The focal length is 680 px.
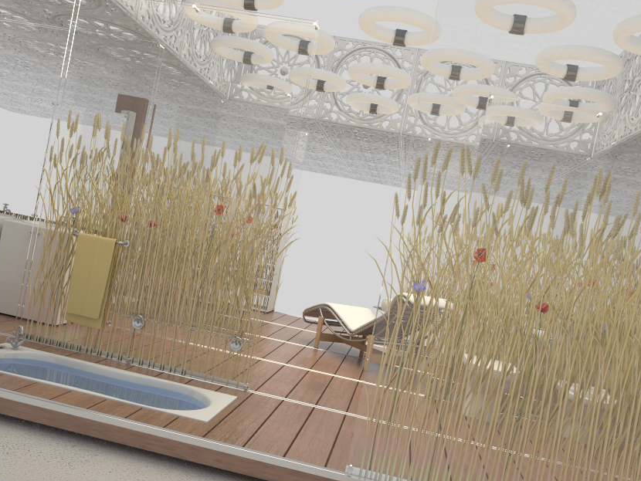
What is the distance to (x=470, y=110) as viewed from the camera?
3.36 metres

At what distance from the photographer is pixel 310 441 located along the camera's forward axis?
3.87m

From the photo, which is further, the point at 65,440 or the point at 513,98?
the point at 65,440

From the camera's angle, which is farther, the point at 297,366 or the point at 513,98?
the point at 297,366

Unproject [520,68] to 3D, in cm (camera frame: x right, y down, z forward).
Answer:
(96, -83, 333)

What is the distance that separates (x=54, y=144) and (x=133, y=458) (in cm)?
253

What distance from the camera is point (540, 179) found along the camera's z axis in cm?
331

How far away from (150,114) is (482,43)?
2.51 meters

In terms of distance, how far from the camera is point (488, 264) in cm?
333

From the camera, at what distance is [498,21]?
3.35m

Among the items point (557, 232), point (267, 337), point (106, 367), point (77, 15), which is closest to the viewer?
point (557, 232)

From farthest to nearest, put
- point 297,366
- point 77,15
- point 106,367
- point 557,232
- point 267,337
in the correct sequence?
point 267,337 → point 297,366 → point 77,15 → point 106,367 → point 557,232

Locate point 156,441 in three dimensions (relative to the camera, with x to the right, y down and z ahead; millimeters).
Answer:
(-857, 1048, 3535)

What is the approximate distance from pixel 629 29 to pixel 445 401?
197 centimetres

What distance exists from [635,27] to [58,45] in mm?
5002

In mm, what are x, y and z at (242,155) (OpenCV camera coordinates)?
(-542, -592, 4777)

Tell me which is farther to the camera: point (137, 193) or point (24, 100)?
point (24, 100)

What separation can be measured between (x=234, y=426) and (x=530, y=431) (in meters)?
1.60

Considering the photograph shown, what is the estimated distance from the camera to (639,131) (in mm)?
3260

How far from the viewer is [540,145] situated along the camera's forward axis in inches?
130

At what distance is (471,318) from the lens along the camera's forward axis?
10.9 feet

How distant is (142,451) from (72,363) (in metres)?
1.27

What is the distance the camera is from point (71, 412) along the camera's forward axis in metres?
3.60
